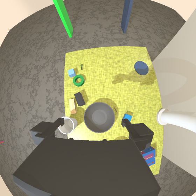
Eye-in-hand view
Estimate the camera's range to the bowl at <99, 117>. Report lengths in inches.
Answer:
15.9 inches
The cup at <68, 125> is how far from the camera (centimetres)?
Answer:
40.2 centimetres
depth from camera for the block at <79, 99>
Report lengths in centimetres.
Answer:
38.7 centimetres
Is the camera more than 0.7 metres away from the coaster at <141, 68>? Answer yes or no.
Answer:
no
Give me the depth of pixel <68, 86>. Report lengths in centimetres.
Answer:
44.0 centimetres
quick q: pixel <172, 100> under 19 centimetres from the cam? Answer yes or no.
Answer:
no
